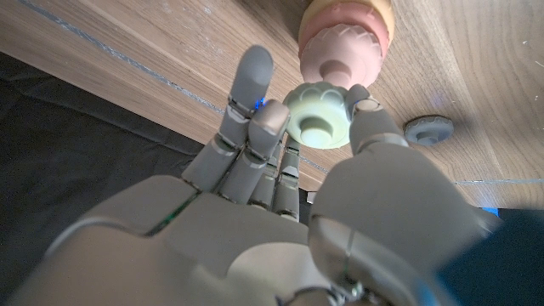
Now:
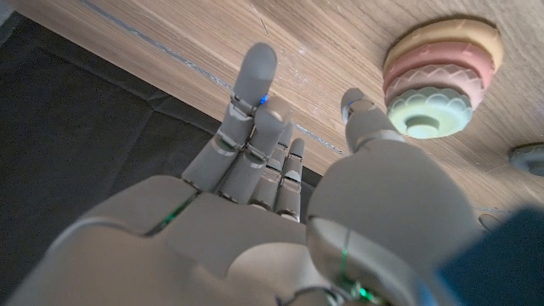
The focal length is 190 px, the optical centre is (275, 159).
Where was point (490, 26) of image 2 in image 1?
out of view
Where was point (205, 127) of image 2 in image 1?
[107, 116]
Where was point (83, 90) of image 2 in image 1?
out of view
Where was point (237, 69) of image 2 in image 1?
[132, 32]
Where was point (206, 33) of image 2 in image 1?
out of view
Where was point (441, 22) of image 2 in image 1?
out of view
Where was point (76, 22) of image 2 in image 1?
out of view
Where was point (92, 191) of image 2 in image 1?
out of view
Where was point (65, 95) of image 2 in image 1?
out of view
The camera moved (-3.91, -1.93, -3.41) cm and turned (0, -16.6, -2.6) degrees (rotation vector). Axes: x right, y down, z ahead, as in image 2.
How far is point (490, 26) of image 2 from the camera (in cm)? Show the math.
Same point in image 1: out of view, so can't triangulate
Depth by eye ~ 15.3 cm
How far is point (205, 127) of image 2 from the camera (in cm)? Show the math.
Same point in image 1: (107, 116)
Lens distortion: small
Corrected for the turn = (107, 116) rotated by (0, 16.6, 2.6) degrees = (188, 118)
Shift in x = 188 - 205 = -17 px
Pixels from centre = 188 - 275 = -87 px
Depth = (focal length * move right - pixels from centre * move ahead) / shift = (190 * (-3.91) - (-87) * (-3.41)) / (-17) = (-742.9 - 296.67) / (-17) = -1039.57 / (-17) = 61.2 cm
